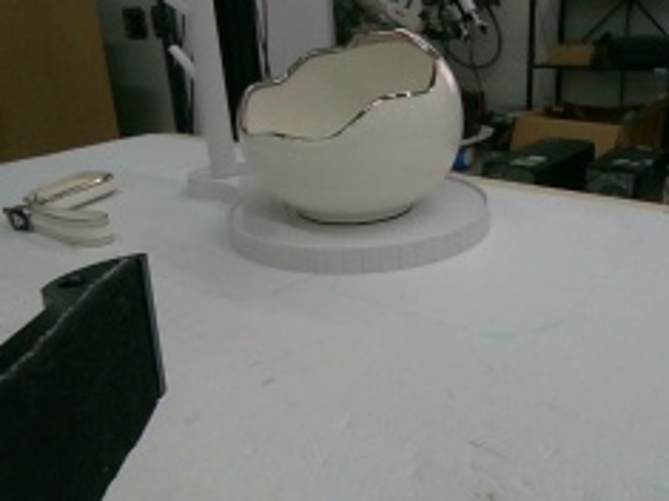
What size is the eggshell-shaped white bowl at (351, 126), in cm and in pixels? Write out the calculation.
Physical size ≈ 12.2 cm
Edges: (251, 168), (459, 99)
Size in pixels = √((459 - 251)² + (168 - 99)²) = 219 px
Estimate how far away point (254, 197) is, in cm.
42.3
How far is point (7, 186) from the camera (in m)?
0.54
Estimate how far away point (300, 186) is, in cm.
33.8
